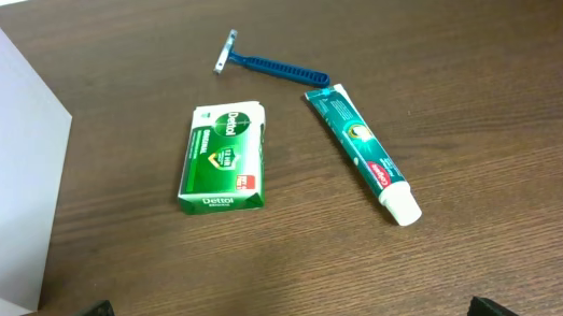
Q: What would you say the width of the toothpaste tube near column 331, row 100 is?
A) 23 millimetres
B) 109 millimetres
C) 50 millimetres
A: A
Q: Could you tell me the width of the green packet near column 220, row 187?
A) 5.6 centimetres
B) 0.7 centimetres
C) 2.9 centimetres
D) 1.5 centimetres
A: A
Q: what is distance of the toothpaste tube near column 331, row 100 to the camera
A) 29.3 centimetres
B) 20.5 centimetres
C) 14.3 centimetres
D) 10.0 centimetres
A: A
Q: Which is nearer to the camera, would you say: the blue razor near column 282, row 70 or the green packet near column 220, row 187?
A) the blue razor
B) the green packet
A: B
